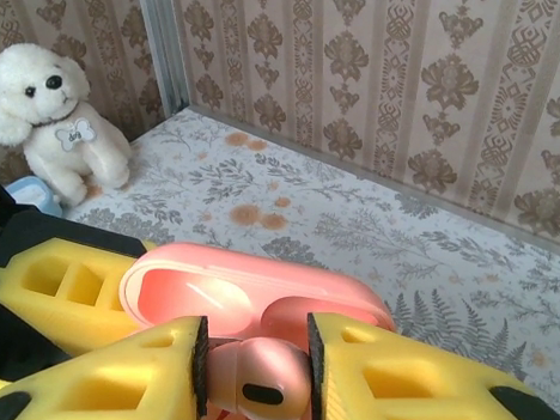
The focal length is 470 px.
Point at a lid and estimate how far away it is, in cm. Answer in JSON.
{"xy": [251, 297], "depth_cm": 9.9}
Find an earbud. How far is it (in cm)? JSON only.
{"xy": [260, 376], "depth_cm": 8.3}
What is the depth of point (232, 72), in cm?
80.7
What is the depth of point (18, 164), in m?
0.726
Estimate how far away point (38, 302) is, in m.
0.115
